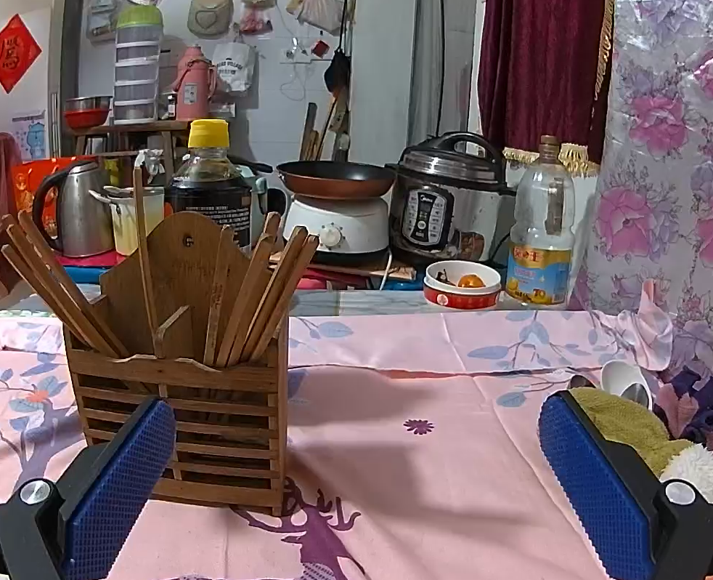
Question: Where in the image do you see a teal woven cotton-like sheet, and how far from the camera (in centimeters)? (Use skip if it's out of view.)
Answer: skip

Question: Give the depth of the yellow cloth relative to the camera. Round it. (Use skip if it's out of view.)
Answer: about 28 centimetres

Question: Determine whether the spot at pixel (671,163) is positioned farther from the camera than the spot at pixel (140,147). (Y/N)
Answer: N

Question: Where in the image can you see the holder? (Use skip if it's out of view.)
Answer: (183,381)

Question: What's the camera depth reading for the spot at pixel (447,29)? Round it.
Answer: about 200 centimetres

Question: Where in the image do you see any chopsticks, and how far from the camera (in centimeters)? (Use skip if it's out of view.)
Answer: (56,286), 23 centimetres

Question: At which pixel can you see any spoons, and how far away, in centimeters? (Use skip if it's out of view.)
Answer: (622,381), 42 centimetres

